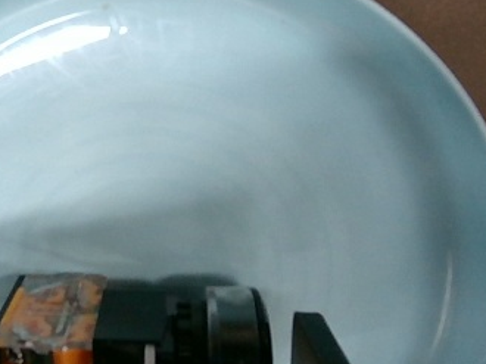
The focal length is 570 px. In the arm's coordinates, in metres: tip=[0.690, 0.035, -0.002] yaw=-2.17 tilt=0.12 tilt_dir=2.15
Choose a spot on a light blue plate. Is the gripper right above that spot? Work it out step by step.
Light blue plate: at (122, 105)
Going straight down, the gripper lands at: (123, 343)
Gap right in the picture ≈ 0.003 m
Gap up in the picture ≈ 0.070 m
Picture right, in the arm's axes = (cos(yaw), sin(yaw)) = (cos(-2.17), sin(-2.17)) = (-0.564, -0.826)
Picture up, in the arm's axes = (-sin(yaw), cos(yaw)) = (0.826, -0.564)
Move = gap right × picture right + gap up × picture up = 0.003 × (-0.564, -0.826) + 0.070 × (0.826, -0.564) = (0.056, -0.042) m
New position = tip + move = (0.690, 0.035) + (0.056, -0.042) = (0.746, -0.007) m
Length of the move = √(0.056² + (-0.042)²) = 0.070 m
Lined up (within 0.02 m)? 0.070 ≥ 0.02, so no
